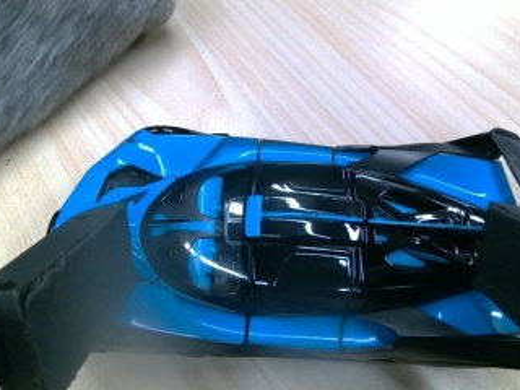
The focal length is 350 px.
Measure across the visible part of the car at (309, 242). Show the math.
True size ≈ 6.0 cm
Edges: (305, 355), (314, 146)
Size in pixels = √((314 − 305)² + (355 − 146)²) = 209 px
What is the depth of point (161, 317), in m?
0.088
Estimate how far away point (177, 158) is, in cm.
10.8
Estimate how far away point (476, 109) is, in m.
0.156
